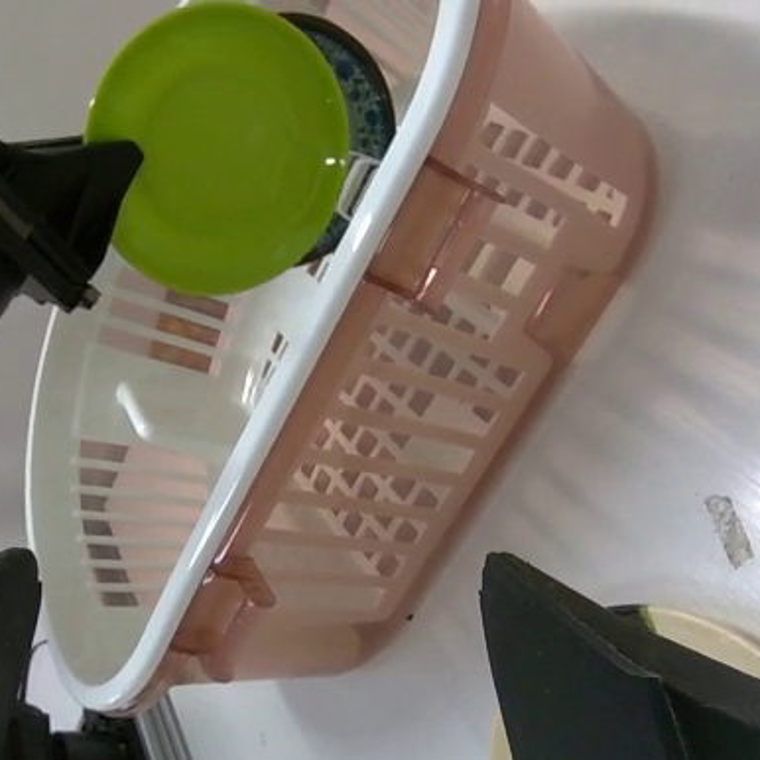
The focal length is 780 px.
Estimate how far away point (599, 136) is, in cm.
31.9
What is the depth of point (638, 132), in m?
0.349
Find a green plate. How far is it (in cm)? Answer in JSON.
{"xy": [227, 99], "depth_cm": 41.1}
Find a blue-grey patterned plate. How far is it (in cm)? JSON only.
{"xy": [373, 117], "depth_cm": 49.7}
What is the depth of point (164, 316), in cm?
58.7
